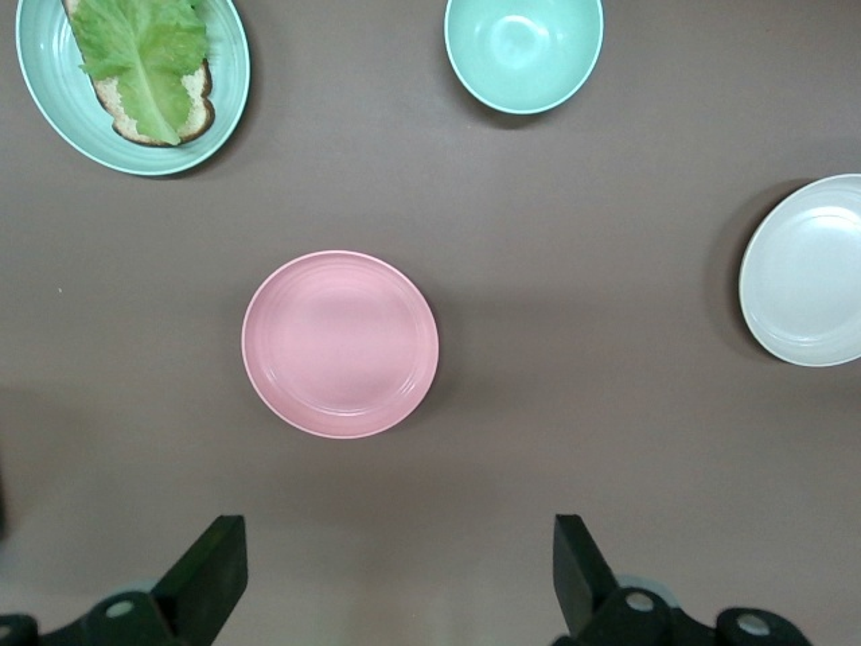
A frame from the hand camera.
Does the direction the gripper faces take it within 4 centimeters of the pink plate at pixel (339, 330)? (yes/no)
no

In gripper-forward terms, how far away is the pink plate from the tips?
approximately 38.6 centimeters

